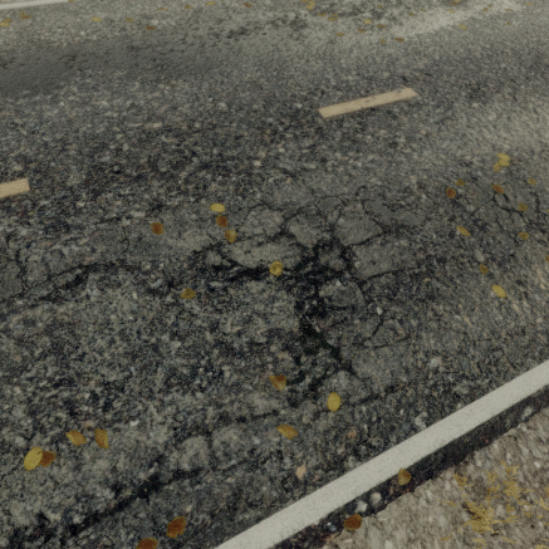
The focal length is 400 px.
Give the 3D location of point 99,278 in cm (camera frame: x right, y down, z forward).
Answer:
(-156, 3, 344)

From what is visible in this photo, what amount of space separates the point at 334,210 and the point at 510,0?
647 centimetres

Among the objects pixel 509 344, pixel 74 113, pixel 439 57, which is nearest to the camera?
pixel 509 344

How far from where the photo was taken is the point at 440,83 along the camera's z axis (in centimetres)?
586

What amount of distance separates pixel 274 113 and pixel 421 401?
11.7ft

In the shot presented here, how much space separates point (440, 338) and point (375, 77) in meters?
3.79

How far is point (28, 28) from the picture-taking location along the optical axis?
5.12m

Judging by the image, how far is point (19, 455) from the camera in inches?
106

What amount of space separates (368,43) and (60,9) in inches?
179

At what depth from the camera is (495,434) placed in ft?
12.0

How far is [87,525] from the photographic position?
2.62 metres

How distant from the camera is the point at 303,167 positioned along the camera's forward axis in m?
4.57

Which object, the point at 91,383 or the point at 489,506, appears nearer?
the point at 91,383

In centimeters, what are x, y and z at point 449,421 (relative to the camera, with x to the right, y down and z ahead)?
(143, 122, 354)

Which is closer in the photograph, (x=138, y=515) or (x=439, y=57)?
(x=138, y=515)

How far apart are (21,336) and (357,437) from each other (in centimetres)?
282

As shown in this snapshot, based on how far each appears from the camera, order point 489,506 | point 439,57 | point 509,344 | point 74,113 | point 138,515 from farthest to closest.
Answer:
1. point 439,57
2. point 74,113
3. point 509,344
4. point 489,506
5. point 138,515

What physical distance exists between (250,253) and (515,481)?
2920mm

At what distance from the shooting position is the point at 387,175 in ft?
15.6

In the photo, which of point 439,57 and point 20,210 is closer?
point 20,210

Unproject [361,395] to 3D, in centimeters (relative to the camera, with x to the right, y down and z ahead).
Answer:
(70, 100, 346)

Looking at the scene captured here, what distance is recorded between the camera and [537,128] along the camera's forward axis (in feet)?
18.7

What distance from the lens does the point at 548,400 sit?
3.90 m
